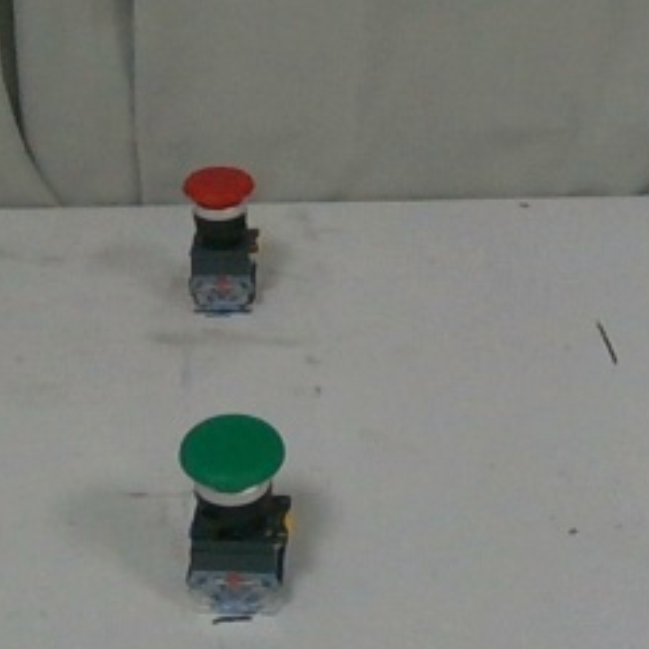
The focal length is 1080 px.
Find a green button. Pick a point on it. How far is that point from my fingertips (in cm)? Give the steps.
Where the fingertips would meet: at (342, 499), depth ≈ 10.0 cm
Green button: at (230, 453), depth ≈ 38.0 cm
Forward = object depth - fingertip depth = 38.0 - 10.0 = 28.0 cm
Right of the fingertips ≈ -1.8 cm
Down from the fingertips ≈ 4.6 cm
Straight-line distance = √(forward² + right² + down²) = √(28.0² + (-1.8)² + 4.6²) = 28.4 cm
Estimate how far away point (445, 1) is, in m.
0.61
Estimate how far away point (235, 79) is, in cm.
63.9
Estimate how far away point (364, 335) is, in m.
0.57
